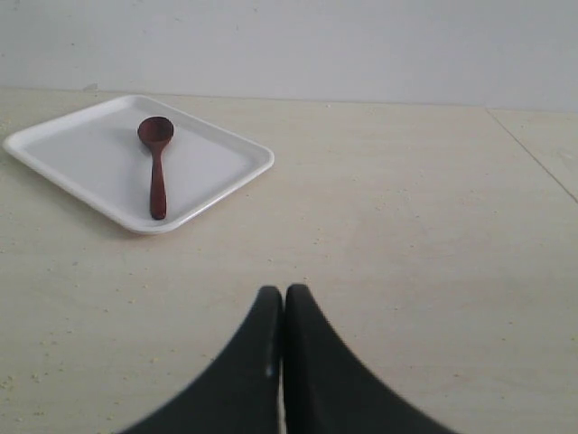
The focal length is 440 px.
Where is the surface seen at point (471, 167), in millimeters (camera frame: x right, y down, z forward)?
(224, -37, 543)

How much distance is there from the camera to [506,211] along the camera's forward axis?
0.47m

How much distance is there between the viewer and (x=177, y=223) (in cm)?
40.0

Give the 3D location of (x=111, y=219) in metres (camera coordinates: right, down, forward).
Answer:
(-0.162, 0.020, 0.415)

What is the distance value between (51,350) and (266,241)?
0.604 ft

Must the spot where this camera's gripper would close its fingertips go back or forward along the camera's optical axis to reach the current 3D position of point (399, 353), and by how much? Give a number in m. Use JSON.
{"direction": "forward", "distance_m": 0.197}

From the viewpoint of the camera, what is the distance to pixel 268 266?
1.243 feet

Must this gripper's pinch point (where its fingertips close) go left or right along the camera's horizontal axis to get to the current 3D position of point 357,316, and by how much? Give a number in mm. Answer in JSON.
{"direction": "right", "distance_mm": 54}

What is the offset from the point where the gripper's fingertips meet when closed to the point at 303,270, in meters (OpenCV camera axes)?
(0.015, 0.030, 0.256)

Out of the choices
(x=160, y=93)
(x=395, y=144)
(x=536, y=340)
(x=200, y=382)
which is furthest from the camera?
(x=160, y=93)

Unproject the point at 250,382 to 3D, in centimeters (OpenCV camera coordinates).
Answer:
(-0.6, 3.0, 7.3)

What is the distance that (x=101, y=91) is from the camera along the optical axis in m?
0.65

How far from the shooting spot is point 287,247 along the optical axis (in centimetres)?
39.9

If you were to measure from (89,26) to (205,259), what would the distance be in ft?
1.32

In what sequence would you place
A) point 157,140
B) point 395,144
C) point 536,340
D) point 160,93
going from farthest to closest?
point 160,93
point 395,144
point 157,140
point 536,340

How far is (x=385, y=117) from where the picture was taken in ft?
2.12

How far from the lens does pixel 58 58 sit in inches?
24.40

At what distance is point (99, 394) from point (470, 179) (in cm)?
43.2

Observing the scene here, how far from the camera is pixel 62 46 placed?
2.001 ft

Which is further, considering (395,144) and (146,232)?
(395,144)

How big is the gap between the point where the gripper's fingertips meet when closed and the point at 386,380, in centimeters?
21.1

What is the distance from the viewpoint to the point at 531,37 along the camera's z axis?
0.64 metres

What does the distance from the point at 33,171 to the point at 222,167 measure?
0.639 feet

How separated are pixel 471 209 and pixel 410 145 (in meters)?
0.14

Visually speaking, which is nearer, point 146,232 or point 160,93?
point 146,232

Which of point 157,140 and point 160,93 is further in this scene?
point 160,93

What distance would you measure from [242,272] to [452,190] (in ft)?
0.87
